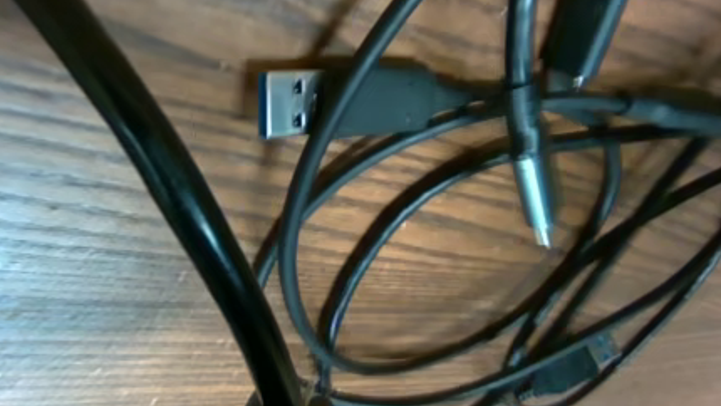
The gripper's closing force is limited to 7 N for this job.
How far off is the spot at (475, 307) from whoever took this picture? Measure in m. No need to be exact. Maybe 0.19 meters.
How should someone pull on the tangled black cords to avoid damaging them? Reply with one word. Gently
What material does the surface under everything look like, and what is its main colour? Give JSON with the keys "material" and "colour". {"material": "wood", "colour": "brown"}
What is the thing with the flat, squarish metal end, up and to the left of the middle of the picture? A USB plug
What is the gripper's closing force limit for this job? The closing force is limited to 7 N.
